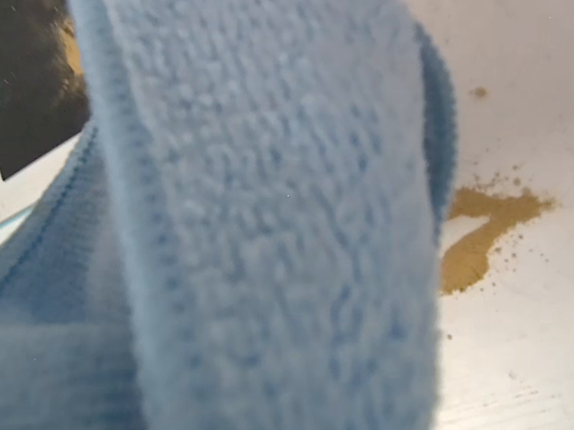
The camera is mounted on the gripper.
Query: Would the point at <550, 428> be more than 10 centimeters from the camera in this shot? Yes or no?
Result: Yes.
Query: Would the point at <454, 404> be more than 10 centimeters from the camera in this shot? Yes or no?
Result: Yes.
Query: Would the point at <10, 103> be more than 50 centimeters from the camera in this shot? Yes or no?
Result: No.
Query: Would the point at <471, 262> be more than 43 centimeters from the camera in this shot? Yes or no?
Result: No.
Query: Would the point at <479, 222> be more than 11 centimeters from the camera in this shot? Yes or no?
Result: Yes.
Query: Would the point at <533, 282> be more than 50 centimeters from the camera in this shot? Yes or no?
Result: No.
